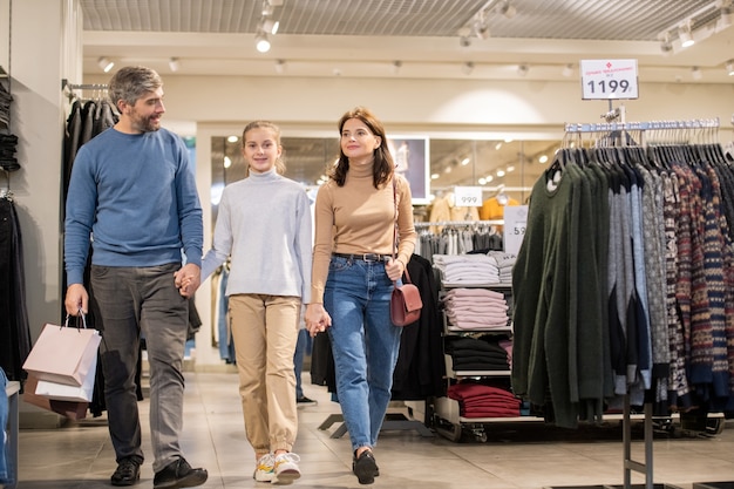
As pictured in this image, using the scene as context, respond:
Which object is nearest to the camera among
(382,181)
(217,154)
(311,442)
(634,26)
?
(382,181)

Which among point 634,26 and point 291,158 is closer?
point 634,26

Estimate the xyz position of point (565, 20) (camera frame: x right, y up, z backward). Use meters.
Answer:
(1.96, 2.21, -9.55)

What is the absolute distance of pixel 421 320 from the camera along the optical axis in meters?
5.53

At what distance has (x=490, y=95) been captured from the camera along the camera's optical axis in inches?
452

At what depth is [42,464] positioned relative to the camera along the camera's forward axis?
4.51m

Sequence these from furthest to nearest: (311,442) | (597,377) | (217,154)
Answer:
(217,154), (311,442), (597,377)

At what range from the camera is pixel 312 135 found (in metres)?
11.6

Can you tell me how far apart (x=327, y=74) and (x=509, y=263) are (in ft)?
19.7

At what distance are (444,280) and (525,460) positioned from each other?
1.30 meters

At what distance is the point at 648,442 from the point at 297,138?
8559 millimetres

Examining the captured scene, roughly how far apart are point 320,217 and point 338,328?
18.5 inches

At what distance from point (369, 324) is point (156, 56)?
7.14 metres

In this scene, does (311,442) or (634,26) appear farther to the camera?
(634,26)

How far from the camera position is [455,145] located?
1175cm

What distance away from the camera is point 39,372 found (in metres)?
3.53

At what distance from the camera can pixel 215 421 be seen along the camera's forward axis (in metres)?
6.36

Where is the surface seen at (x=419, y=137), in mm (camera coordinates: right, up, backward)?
(587, 1200, -10891)

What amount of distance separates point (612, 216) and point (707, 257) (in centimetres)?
35

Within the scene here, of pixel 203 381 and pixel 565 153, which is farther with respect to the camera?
pixel 203 381

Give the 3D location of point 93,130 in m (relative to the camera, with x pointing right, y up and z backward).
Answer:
(-1.70, 0.71, -6.02)

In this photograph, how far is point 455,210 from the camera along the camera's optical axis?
1023 centimetres

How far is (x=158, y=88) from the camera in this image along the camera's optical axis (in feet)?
12.6
